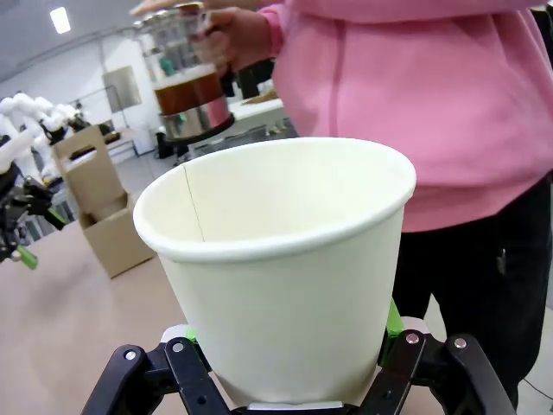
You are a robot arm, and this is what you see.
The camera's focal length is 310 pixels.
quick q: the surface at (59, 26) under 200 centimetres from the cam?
No.
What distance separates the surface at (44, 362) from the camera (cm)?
29.4 centimetres.
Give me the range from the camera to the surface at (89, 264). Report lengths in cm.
50.2 centimetres.
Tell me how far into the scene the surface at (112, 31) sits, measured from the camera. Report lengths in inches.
182.2 inches.
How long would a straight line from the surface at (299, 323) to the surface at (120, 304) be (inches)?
15.4 inches.
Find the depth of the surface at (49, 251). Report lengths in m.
0.592 metres.
